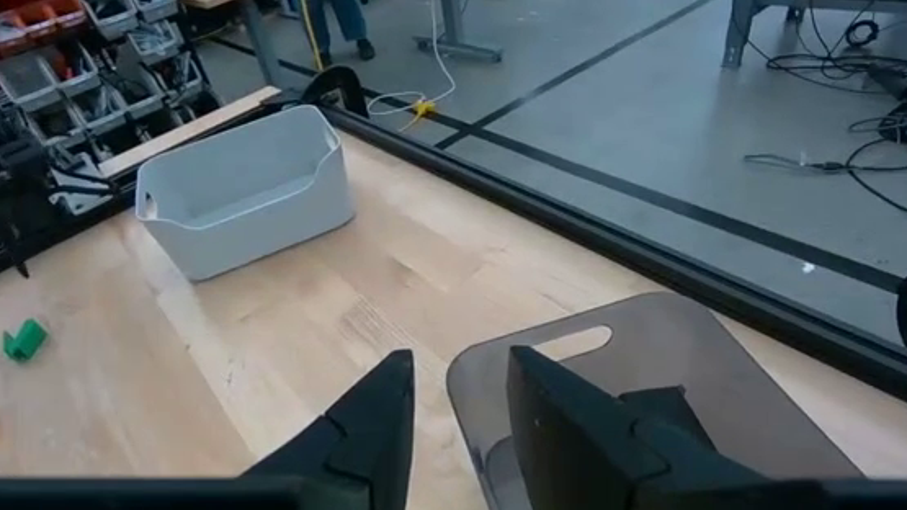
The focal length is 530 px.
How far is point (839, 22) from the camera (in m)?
2.402
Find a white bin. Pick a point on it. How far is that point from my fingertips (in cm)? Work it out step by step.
Where the fingertips would meet: at (459, 368), depth: about 10.9 cm
White bin: at (244, 193), depth: about 60.2 cm
Forward = object depth - fingertip depth = 60.2 - 10.9 = 49.3 cm
Right of the fingertips: about -19.6 cm
Down from the fingertips: about -11.5 cm
Straight-line distance = sqrt(forward^2 + right^2 + down^2) = sqrt(49.3^2 + (-19.6)^2 + (-11.5)^2) = 54.3 cm
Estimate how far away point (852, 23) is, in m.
2.299
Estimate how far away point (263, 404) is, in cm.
38.4
